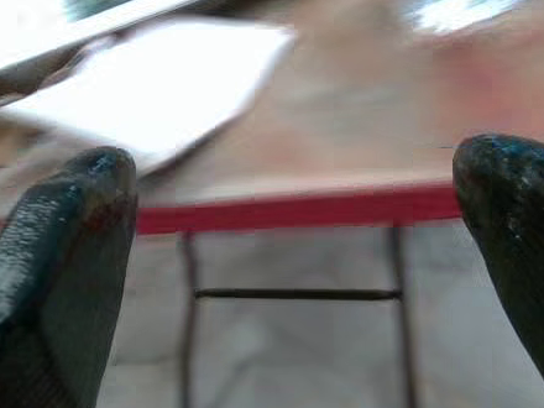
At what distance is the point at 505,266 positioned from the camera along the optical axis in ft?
0.28

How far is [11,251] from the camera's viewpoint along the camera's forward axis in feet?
0.19

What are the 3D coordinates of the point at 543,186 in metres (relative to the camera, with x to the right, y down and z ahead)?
(0.038, -0.002, 0.072)

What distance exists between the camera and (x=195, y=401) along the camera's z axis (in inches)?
35.04

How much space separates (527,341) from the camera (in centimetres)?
8.0

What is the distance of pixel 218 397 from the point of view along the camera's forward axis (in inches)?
34.89

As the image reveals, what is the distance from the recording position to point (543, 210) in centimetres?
7.1

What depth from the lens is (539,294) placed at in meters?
0.07

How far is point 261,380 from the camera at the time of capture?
2.907ft

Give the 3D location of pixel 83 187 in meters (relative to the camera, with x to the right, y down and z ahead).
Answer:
(-0.028, -0.002, 0.072)

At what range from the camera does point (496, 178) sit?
8.3 centimetres

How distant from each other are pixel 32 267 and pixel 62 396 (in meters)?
0.02

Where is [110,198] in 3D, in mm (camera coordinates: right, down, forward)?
(-26, -1, 79)
